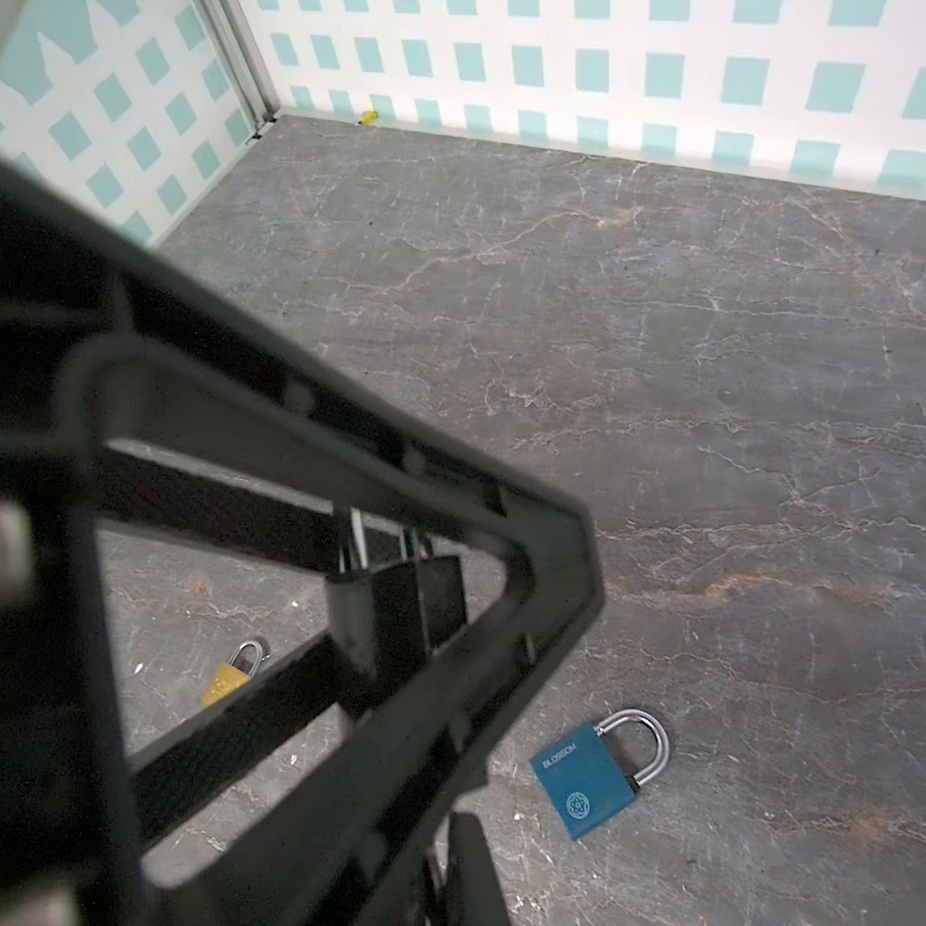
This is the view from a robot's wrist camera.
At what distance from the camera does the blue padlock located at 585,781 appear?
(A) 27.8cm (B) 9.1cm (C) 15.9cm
A
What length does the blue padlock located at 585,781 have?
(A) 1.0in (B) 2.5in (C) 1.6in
B
